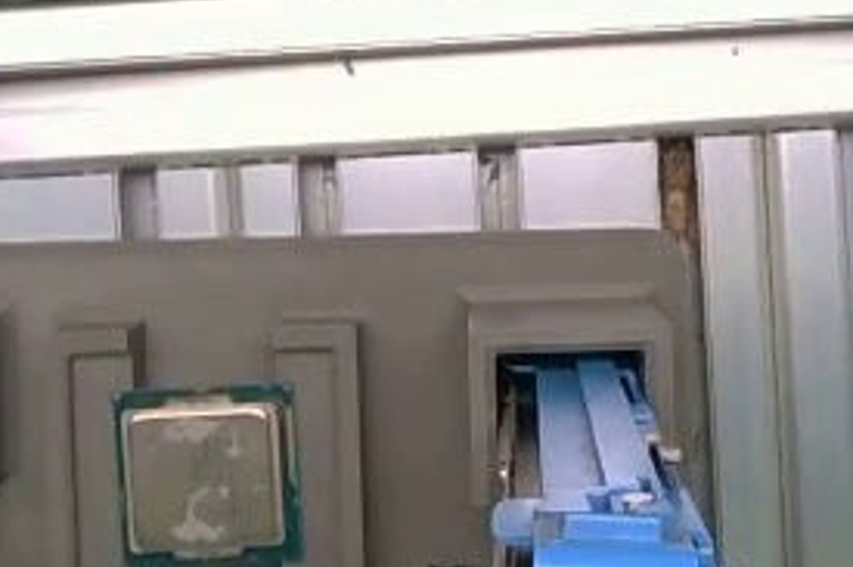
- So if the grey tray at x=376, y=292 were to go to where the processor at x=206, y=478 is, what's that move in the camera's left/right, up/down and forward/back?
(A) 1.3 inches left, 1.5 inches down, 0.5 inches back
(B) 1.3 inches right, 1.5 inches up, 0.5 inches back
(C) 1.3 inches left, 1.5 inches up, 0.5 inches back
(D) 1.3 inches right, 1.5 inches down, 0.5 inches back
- A
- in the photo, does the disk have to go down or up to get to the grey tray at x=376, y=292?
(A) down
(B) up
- B
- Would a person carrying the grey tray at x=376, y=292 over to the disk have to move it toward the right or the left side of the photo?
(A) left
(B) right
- B
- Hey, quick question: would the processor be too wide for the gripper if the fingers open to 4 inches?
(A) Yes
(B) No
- B
